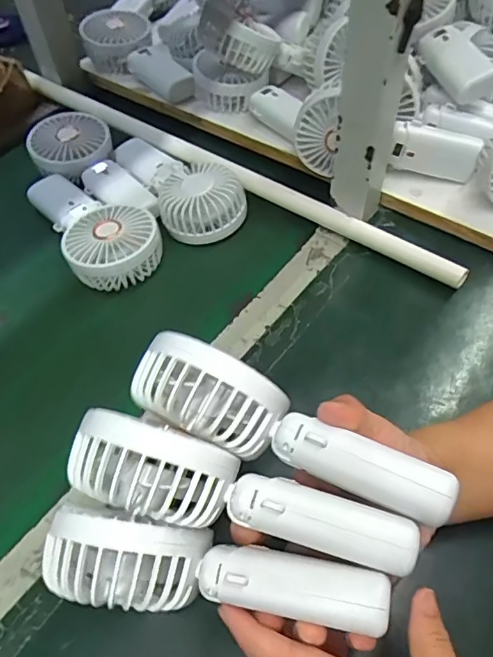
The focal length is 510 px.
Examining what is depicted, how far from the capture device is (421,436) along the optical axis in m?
0.326

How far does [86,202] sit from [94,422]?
0.329 m

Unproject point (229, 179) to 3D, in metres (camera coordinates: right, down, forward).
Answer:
(-0.016, -0.150, 0.517)

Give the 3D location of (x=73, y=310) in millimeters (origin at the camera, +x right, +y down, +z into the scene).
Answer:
(-159, -17, 480)

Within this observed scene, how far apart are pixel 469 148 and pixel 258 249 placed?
9.07 inches

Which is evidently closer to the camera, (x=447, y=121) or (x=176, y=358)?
(x=176, y=358)

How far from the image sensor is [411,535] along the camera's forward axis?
0.796 ft

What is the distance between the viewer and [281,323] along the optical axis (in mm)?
448

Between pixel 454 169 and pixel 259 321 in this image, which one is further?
pixel 454 169

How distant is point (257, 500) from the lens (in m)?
0.254

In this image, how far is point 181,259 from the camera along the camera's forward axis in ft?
1.696

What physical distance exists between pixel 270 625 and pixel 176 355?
142 mm

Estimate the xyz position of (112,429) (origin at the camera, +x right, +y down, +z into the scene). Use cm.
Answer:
(-6.5, 4.9, 25.2)

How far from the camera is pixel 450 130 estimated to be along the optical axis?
1.655 ft

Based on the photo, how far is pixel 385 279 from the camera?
0.472 meters

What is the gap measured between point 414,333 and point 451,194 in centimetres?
16.9

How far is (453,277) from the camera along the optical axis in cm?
45.7

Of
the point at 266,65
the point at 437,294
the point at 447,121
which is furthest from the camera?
the point at 266,65

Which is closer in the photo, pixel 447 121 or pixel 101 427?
pixel 101 427

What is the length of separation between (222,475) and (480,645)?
205 mm

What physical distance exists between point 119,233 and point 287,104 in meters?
0.243

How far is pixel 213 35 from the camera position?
21.32 inches

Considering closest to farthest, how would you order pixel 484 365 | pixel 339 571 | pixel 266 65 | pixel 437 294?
pixel 339 571 < pixel 484 365 < pixel 437 294 < pixel 266 65
